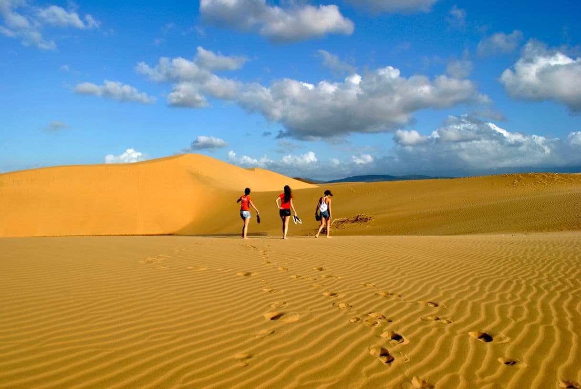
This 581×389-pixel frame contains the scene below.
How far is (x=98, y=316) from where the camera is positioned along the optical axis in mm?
4035

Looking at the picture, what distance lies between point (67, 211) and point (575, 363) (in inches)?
1221

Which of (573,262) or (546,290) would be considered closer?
(546,290)

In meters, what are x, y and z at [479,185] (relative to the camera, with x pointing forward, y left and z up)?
(27.44, -13.57, 0.62)

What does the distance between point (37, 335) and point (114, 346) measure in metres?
0.80

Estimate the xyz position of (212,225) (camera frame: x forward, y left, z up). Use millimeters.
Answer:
(27516, 5613, -2197)

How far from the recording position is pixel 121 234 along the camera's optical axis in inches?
1021

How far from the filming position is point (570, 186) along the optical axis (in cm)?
2488

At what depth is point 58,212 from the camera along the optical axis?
27.8 meters

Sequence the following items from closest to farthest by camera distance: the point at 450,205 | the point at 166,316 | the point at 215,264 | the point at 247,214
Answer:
the point at 166,316, the point at 215,264, the point at 247,214, the point at 450,205

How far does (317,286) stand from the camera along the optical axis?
5.64 meters

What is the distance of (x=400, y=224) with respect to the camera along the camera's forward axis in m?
20.0

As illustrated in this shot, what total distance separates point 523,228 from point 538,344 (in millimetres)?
15105

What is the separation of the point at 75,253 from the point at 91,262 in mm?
1528

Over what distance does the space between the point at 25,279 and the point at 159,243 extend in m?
5.30

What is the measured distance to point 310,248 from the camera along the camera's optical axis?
32.2 feet

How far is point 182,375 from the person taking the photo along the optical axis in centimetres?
294

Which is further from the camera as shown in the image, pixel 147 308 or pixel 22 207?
pixel 22 207

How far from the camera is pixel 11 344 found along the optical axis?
3.30m

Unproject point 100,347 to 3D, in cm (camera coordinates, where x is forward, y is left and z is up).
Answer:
(333, 165, -133)

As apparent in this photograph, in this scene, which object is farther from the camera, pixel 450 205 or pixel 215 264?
pixel 450 205

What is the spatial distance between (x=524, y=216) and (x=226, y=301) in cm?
1798

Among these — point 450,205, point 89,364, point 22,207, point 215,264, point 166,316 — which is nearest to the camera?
point 89,364
